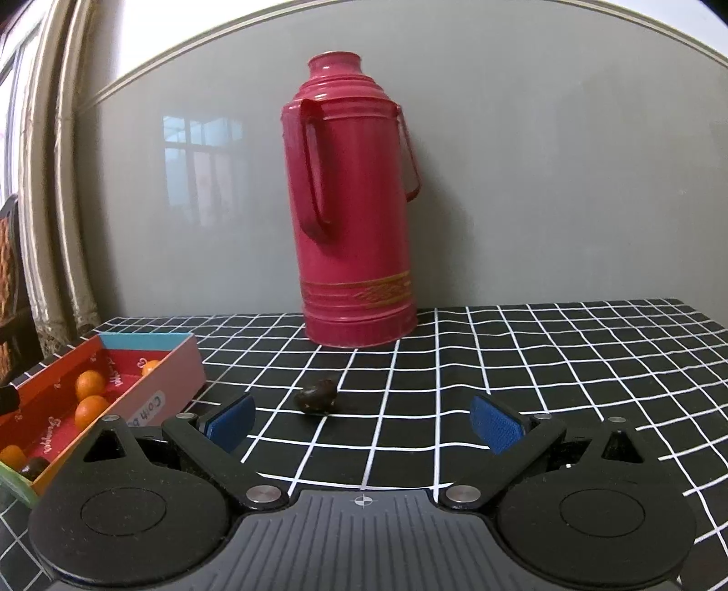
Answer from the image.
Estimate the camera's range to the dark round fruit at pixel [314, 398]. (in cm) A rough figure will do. Close to 26 cm.
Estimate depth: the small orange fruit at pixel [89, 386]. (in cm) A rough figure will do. I'd say 27 cm.
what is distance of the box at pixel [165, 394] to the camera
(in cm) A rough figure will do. 26 cm.
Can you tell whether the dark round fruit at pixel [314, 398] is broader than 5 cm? no
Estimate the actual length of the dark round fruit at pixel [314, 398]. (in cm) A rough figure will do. I'd put the dark round fruit at pixel [314, 398] at 3 cm.
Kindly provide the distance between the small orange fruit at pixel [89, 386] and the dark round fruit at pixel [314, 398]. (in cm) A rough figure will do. ~25 cm
